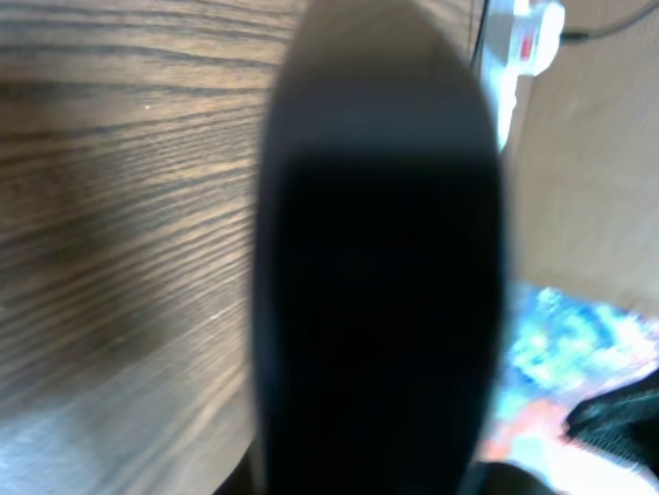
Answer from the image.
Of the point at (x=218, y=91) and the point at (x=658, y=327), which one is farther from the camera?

The point at (x=658, y=327)

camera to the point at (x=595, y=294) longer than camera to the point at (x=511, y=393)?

No

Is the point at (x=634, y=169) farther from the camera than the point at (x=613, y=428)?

Yes

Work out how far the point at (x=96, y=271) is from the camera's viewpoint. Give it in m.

0.127 m

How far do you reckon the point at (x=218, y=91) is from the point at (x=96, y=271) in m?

0.071 m

